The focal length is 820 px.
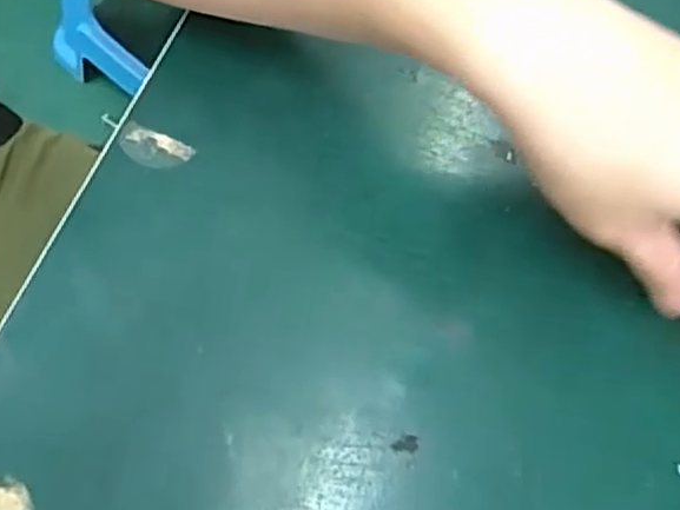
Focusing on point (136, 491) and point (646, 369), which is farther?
point (646, 369)

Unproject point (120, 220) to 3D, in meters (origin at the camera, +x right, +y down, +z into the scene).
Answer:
(-0.089, -0.014, 0.326)

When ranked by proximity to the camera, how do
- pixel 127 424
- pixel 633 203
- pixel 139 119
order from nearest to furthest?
pixel 633 203
pixel 127 424
pixel 139 119

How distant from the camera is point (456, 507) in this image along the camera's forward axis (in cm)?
31.0

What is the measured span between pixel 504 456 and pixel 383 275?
0.266 ft

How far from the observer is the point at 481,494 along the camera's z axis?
12.29 inches

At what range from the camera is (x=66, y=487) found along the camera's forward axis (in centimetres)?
29.2

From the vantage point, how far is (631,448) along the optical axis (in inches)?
12.82

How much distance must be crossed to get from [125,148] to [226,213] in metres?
0.050

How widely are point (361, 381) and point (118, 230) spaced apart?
0.371ft

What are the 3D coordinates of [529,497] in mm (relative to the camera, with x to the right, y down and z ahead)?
(68, 87, 314)

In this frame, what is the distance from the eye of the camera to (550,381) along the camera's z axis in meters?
0.328

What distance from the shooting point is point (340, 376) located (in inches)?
12.62

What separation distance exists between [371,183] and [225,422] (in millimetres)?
116

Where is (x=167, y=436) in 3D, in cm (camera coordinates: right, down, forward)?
(-6.4, 6.6, 30.4)

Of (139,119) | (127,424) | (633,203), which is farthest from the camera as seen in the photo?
(139,119)

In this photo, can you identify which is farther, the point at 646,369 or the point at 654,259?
the point at 646,369

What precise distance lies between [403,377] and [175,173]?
123mm

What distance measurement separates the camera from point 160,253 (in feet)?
1.069

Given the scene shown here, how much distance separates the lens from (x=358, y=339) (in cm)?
32.6

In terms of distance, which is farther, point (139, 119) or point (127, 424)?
point (139, 119)

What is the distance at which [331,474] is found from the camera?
307 millimetres

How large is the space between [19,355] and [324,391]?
0.115 metres
